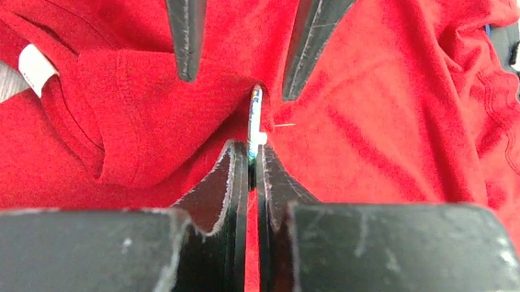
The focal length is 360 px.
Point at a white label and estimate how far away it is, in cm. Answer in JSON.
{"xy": [36, 69], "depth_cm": 21.1}
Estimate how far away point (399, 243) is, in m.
0.033
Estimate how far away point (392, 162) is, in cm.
30.3
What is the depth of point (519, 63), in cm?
38.7
